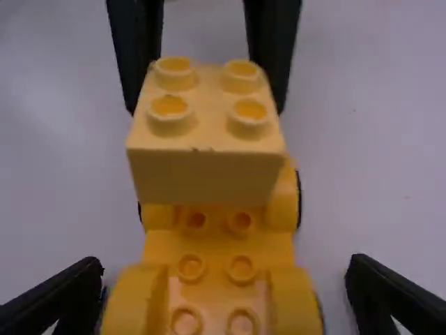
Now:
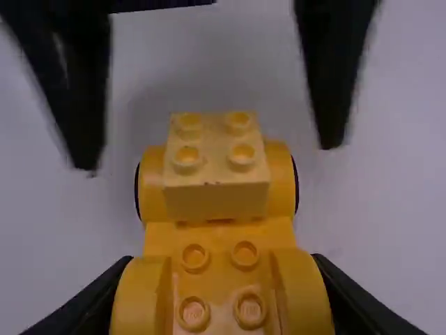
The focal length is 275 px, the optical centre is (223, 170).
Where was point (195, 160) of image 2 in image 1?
moved
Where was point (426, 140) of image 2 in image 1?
[433, 142]
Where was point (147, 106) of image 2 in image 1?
hidden
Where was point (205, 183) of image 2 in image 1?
moved
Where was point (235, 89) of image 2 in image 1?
hidden
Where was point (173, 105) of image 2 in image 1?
hidden
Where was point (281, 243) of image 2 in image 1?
moved
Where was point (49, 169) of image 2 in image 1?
[61, 180]
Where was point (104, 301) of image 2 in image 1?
on the gripper
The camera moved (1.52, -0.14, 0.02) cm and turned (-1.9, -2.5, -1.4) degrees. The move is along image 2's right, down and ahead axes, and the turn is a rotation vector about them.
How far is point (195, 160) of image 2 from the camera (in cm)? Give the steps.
In image 1: it moved, so can't triangulate
Depth by eye ≈ 8.4 cm
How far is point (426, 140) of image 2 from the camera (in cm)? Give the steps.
In image 1: (433, 142)
Lens distortion: small
Corrected for the turn = (433, 142) rotated by (1.9, 2.5, 1.4) degrees = (454, 137)
Disparity in x = 454 - 426 = 28 px
Pixels from centre = 454 - 223 = 231 px
Depth = (focal length * move right - pixels from centre * move ahead) / disparity = (275 * 1.52 - 231 * 0.02) / 28 = (418 - 4.62) / 28 = 413.38 / 28 = 14.8 cm
